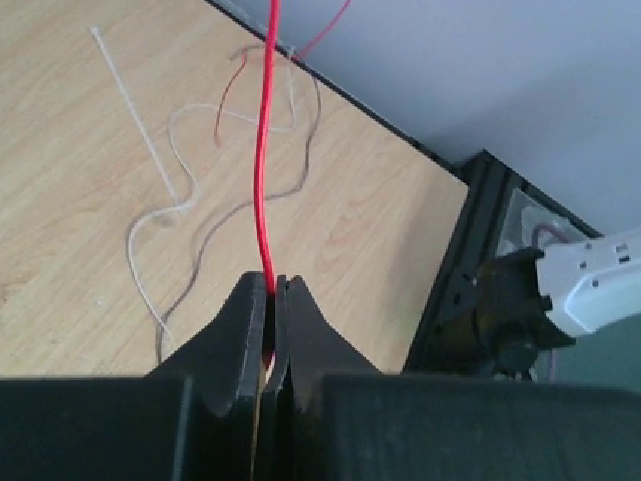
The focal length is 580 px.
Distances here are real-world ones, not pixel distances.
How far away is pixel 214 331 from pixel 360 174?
1.968 feet

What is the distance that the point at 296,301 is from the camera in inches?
4.68

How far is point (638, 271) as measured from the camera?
0.440m

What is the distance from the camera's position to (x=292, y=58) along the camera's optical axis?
76.3 centimetres

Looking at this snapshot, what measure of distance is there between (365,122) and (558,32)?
0.783 ft

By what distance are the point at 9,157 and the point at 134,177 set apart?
0.373 ft

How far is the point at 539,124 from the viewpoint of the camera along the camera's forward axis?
2.481 ft

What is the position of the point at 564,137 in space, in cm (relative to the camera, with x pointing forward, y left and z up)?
(75.6, -30.6, 13.0)

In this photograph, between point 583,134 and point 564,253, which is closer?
point 564,253

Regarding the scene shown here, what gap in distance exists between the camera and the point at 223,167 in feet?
1.993

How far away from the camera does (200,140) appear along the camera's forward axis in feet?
1.999

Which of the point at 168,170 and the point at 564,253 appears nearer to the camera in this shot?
the point at 564,253

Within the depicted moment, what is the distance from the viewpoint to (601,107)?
0.711 metres

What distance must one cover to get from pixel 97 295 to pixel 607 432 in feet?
1.618

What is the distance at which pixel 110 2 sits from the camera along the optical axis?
647mm

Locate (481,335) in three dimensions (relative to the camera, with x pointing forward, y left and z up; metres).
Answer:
(0.534, -0.142, -0.084)
